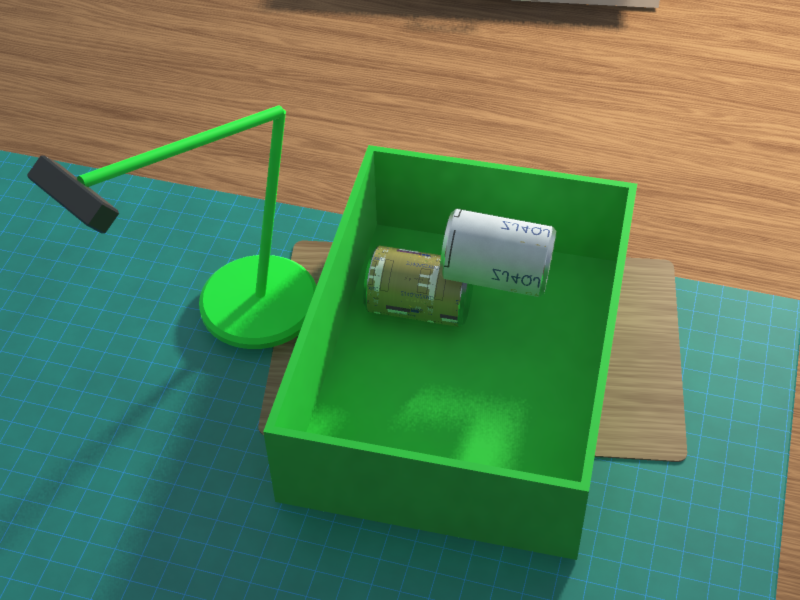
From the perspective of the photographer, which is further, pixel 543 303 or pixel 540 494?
pixel 543 303

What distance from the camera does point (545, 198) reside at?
141.2 centimetres

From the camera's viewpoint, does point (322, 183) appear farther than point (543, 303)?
Yes

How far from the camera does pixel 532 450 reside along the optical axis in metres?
1.291

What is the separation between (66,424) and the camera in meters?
1.328

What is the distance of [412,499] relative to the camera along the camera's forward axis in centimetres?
119.7

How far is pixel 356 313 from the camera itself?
4.642 feet

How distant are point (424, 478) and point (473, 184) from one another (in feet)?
1.290

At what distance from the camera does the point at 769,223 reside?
271.0 centimetres

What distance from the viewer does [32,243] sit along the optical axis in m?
1.502

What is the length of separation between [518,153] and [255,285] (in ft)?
5.046

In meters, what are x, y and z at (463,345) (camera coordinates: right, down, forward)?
(0.069, 0.049, 1.382)

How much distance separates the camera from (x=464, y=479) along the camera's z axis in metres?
1.152

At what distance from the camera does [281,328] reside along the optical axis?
1.383 metres

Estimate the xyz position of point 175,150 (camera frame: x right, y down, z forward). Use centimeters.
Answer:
(-20.8, -13.9, 117.9)

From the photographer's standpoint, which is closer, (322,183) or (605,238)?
(605,238)

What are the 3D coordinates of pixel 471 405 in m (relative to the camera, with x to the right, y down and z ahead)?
(0.075, 0.110, 1.329)

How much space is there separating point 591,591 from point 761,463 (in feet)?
0.763

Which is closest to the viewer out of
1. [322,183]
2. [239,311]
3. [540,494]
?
[540,494]

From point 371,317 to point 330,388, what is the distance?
4.20 inches

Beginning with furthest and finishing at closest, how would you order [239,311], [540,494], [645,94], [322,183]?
[645,94] > [322,183] > [239,311] > [540,494]

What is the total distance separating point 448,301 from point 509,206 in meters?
0.154

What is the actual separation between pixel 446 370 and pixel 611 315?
0.200 m
